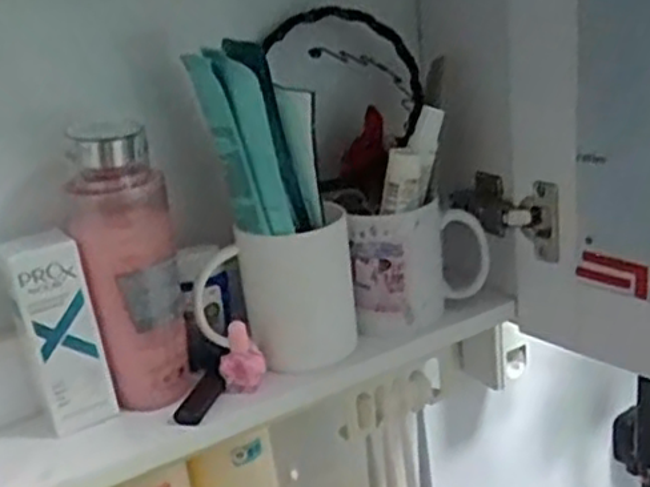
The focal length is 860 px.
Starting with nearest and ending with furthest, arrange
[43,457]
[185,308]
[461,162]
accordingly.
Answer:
[43,457] → [185,308] → [461,162]

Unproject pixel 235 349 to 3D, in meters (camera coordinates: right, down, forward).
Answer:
(-0.062, 0.073, 0.594)

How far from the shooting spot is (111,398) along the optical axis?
1.878 feet

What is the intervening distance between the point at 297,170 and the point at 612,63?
0.222 m

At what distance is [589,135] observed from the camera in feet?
2.116

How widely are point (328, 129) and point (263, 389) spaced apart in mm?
237

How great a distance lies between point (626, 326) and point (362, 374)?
191mm

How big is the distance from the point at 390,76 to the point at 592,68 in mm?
168

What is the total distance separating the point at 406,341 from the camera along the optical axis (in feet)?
2.136

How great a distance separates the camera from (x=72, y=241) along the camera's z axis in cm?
54.0

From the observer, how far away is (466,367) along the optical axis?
2.745 feet

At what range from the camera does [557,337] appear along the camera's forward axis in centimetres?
64.5

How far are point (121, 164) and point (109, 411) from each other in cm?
16.5

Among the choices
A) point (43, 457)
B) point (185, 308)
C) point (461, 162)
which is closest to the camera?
point (43, 457)

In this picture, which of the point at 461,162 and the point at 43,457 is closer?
the point at 43,457

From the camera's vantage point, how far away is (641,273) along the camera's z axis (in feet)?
1.896

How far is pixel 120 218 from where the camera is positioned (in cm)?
54.2

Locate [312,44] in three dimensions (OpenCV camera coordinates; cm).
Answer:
(-0.9, -14.8, 63.8)

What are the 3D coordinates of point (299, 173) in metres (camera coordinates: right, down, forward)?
(-0.017, -0.046, 0.570)

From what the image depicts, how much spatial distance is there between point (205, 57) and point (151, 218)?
10.9cm

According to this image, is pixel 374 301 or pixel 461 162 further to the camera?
pixel 461 162

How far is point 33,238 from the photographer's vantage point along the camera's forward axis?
53.6 cm

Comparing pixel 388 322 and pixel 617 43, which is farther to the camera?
pixel 388 322
